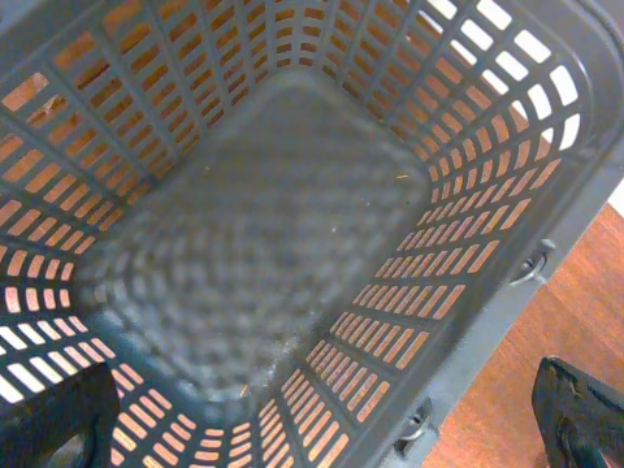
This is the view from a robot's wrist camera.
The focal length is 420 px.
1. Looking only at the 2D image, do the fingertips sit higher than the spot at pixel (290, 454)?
yes
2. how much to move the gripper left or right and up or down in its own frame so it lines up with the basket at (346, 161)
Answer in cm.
right by 1.8, down by 6.5
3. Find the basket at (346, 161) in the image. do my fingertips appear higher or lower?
lower
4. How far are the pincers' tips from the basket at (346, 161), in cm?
40.6
